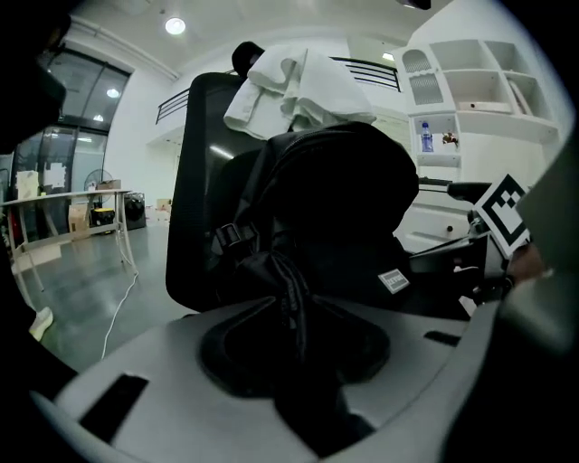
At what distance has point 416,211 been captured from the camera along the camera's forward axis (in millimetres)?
371

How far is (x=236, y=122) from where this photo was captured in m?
0.189

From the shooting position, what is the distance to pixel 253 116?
0.199m

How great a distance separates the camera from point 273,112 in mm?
208

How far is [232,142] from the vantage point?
0.197 meters

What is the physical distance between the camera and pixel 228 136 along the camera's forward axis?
0.195 m

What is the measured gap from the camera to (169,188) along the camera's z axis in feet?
11.539
